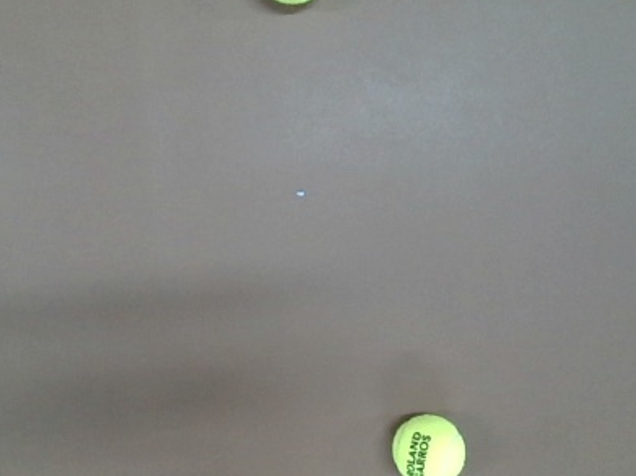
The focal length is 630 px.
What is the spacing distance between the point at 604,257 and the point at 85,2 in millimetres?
542

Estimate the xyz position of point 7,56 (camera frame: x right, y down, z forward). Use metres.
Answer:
(-0.288, -0.168, 0.582)

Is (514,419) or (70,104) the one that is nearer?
(70,104)

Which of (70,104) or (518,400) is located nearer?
(70,104)

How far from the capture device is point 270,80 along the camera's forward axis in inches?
23.38

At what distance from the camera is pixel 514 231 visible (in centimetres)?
61.5

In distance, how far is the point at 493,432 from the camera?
0.63 m

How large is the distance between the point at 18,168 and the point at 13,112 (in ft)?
0.17

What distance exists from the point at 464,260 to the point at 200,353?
0.27 m

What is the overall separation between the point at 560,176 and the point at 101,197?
43.5cm

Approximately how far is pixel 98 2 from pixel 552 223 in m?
0.47

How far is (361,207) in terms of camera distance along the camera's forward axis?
1.992 feet

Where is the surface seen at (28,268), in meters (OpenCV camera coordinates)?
(-0.284, 0.030, 0.600)

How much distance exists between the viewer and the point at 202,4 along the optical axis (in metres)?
0.58

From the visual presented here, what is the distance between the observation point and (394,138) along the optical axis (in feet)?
1.98

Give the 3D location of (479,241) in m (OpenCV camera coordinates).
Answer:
(0.153, 0.004, 0.614)

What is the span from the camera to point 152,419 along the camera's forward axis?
618 millimetres

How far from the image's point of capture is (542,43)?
0.60m

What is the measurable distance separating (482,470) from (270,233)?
0.33 metres

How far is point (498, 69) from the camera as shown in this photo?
60.1 centimetres
